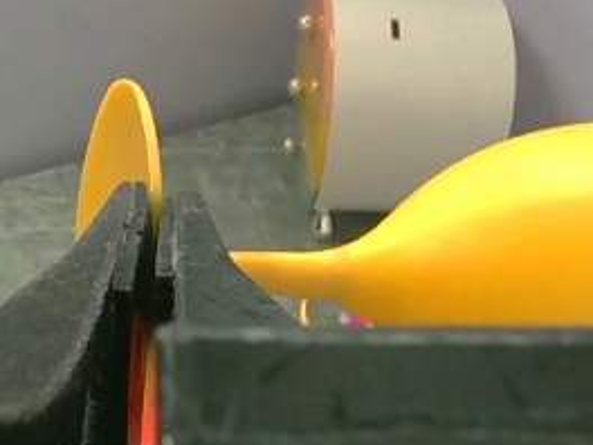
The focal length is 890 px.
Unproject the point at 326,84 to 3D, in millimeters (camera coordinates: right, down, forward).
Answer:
(26, -125, 797)

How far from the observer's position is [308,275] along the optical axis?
0.619 ft

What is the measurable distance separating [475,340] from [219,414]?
0.035 feet

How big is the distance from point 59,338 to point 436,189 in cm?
13.3

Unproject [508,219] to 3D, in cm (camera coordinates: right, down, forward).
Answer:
(4.3, -0.1, 19.0)

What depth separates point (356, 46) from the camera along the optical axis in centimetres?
77.6

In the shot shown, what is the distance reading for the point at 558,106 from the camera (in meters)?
0.92

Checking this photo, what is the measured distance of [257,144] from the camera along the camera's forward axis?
3.398 ft

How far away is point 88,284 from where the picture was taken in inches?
3.84

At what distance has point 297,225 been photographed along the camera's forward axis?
94.0 cm

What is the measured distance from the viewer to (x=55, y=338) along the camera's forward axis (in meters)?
0.08

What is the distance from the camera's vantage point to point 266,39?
106.3cm

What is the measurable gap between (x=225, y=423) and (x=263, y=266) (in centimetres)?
15.1

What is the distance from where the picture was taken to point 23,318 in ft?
0.29

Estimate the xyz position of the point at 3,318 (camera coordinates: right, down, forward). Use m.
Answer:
(-0.030, 0.010, 0.088)
